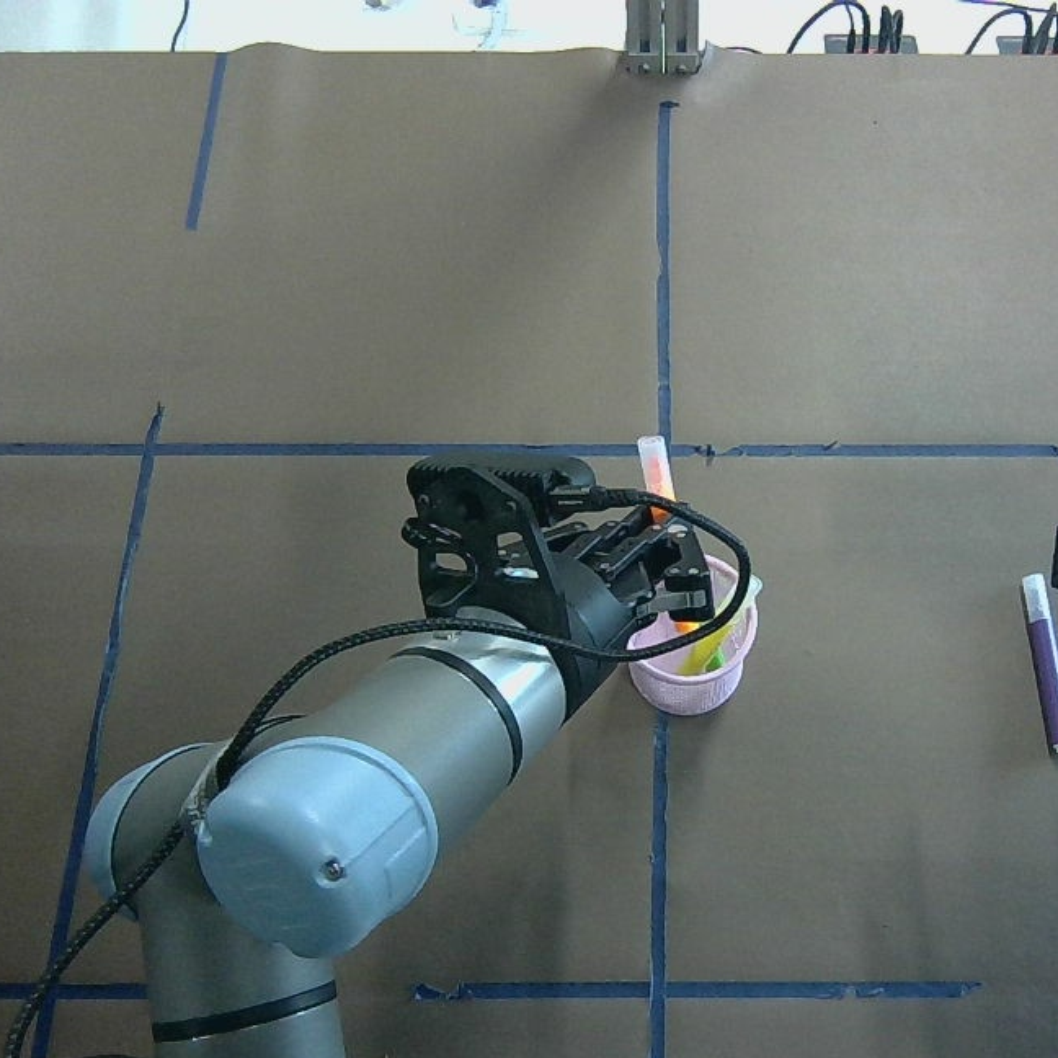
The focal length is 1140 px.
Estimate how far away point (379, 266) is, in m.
0.958
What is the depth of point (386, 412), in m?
0.904
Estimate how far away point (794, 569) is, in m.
0.863
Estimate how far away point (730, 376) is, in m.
0.923
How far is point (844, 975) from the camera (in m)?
0.761
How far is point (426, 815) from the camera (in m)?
0.424
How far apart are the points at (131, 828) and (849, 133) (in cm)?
82.4
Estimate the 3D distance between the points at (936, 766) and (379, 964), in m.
0.405
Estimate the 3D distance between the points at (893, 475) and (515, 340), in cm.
32.5
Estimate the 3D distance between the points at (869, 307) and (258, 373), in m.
0.500
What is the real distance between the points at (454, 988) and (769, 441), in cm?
46.2
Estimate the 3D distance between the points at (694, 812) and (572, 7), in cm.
87.5
